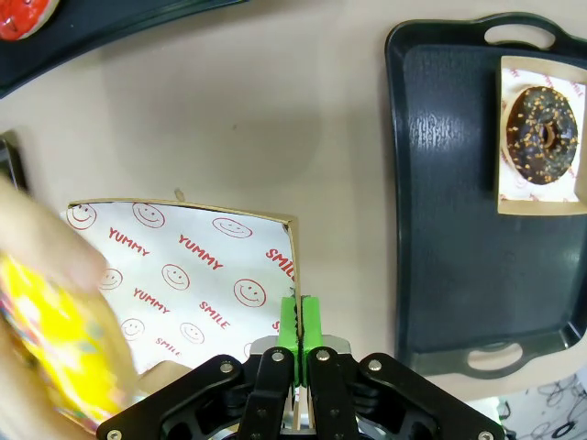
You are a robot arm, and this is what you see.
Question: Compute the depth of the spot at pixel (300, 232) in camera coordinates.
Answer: about 0.338 m

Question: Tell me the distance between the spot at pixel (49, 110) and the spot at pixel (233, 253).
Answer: about 0.367 m

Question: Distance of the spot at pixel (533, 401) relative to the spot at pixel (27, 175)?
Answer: about 2.487 m

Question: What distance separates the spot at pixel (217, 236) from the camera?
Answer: about 0.133 m

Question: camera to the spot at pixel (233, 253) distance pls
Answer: about 0.136 m

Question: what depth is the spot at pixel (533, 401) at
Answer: about 1.517 m

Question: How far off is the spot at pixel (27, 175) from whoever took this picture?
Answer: about 0.353 m

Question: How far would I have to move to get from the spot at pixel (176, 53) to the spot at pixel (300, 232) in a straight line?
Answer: about 0.220 m

